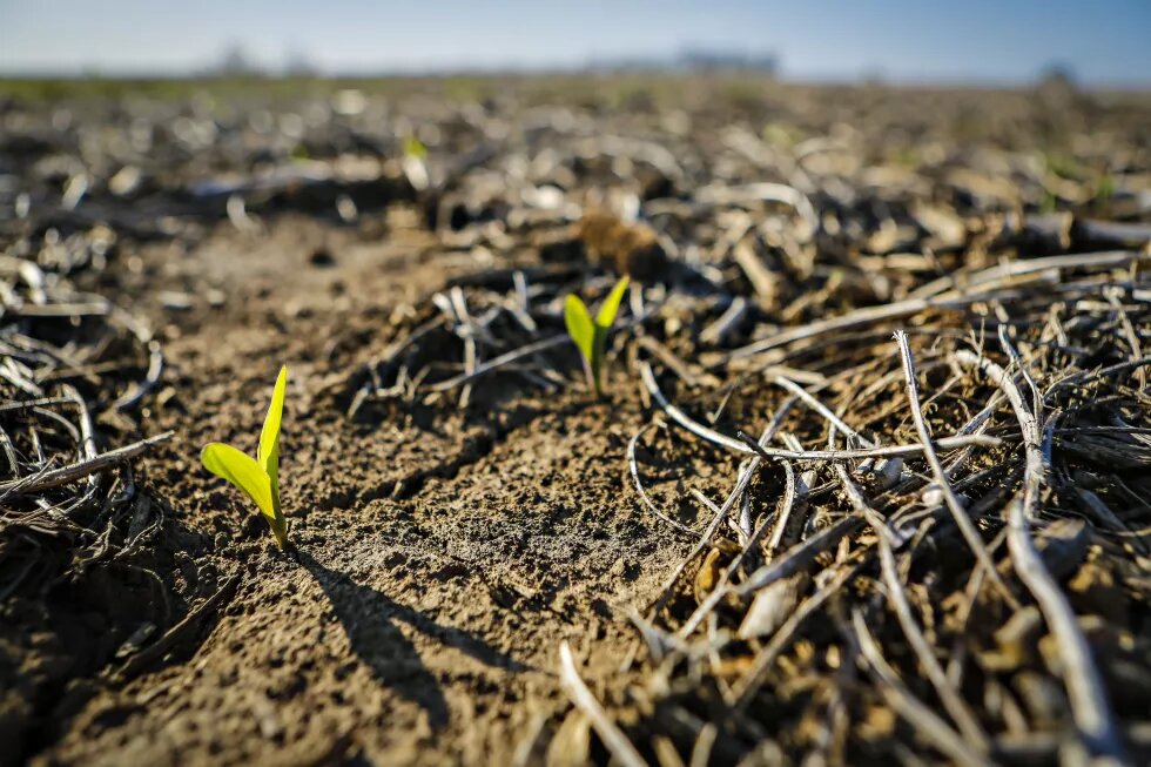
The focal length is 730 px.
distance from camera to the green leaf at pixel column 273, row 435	20 centimetres.
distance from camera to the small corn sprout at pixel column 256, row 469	21 centimetres.
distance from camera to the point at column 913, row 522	19 centimetres.
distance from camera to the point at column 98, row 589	20 centimetres.
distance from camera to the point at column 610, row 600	21 centimetres.
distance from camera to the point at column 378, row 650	19 centimetres.
